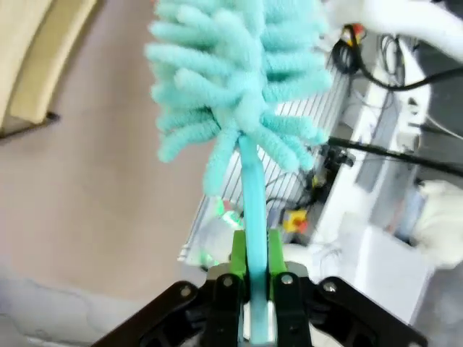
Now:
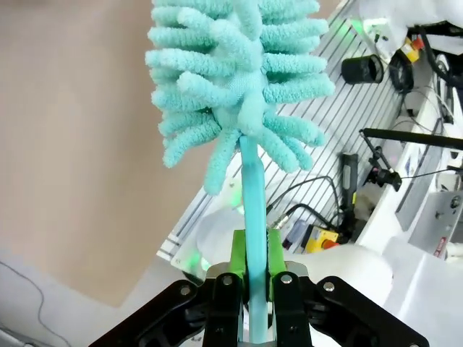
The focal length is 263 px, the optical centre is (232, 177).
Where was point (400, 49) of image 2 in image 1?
[341, 38]
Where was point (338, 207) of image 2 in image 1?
[304, 188]
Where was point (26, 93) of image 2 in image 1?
[67, 205]
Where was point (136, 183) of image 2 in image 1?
[153, 232]
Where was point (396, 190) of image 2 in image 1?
[351, 166]
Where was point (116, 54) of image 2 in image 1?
[114, 164]
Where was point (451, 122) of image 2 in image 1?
[403, 87]
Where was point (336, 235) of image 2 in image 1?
[304, 212]
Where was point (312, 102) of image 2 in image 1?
hidden
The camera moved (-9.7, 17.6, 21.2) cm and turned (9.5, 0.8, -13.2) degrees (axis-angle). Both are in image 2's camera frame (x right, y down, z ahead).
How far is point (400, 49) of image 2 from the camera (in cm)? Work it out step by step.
In image 1: (341, 38)
Lens distortion: too large to triangulate
Depth ≈ 72.3 cm
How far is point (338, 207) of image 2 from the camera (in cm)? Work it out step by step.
In image 1: (304, 188)
Lens distortion: too large to triangulate
Depth ≈ 76.2 cm
